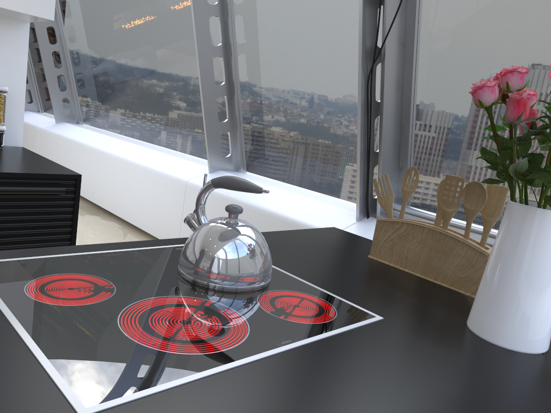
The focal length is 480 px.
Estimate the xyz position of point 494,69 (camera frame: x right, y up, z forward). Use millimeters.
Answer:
(1079, 678, 2353)

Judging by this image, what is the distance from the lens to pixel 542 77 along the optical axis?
221cm

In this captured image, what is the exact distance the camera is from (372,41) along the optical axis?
101 inches

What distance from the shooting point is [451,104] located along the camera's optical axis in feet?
8.42

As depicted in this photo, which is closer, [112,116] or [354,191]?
[354,191]

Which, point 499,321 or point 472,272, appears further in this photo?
point 472,272

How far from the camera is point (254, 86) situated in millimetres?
3692

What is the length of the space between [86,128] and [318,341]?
5.80 metres

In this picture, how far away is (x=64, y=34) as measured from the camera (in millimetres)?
6066

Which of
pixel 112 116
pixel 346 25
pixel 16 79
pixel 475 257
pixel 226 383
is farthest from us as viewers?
pixel 112 116

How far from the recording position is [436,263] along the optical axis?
1334 millimetres

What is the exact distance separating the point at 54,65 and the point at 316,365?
649 cm

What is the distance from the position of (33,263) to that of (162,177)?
3140 millimetres

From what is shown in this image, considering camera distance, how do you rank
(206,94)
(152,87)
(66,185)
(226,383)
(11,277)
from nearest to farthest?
(226,383) < (11,277) < (66,185) < (206,94) < (152,87)

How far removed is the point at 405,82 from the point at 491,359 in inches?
82.2

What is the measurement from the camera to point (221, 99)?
4.05m

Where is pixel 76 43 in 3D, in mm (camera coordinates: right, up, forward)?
(-2463, 2017, 5894)

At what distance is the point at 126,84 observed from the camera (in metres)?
5.23

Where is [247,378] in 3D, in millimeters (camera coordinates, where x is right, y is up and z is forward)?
(-41, -250, 695)

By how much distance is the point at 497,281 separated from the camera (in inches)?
38.0

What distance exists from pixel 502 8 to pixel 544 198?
5.71 feet

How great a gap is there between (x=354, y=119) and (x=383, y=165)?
457 millimetres

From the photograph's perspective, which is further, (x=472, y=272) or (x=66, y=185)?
(x=66, y=185)
